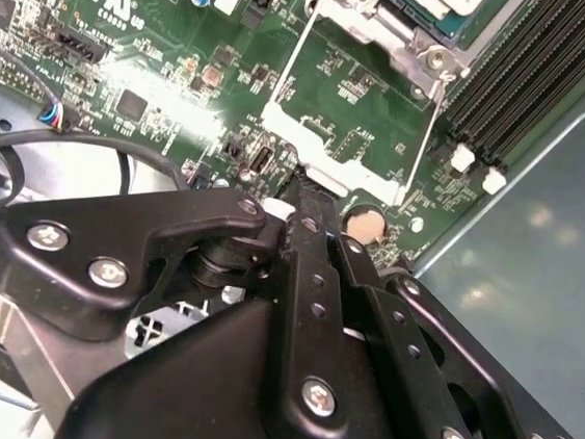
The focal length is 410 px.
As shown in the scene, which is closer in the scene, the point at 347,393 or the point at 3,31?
the point at 347,393

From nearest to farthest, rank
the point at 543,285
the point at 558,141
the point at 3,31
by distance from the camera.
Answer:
the point at 3,31, the point at 558,141, the point at 543,285

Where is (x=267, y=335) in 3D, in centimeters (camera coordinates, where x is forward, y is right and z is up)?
(7.8, -0.5, -2.2)

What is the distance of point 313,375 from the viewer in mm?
66

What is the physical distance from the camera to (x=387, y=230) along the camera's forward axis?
0.211m

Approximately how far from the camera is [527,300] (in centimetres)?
22.0

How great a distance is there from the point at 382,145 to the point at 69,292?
156 millimetres

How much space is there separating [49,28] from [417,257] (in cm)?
20.0

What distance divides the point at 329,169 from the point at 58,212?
0.290 feet

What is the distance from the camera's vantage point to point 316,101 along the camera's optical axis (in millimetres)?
179

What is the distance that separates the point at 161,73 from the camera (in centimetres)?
17.0

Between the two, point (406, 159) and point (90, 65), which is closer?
point (90, 65)

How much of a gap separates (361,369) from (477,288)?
0.149 metres

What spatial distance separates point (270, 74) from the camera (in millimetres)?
173

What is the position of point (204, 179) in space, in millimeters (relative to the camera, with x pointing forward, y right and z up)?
(195, -42, 19)

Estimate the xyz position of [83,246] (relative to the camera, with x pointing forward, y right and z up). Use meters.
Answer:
(0.071, -0.037, -0.005)

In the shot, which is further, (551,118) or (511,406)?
(551,118)

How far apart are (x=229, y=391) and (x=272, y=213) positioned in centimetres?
8.2

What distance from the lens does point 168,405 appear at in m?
0.056

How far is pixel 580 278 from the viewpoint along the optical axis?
0.687ft

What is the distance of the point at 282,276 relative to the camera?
3.78 inches

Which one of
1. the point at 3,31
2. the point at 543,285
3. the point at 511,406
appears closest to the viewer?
the point at 511,406

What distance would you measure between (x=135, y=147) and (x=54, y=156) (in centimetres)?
5.4
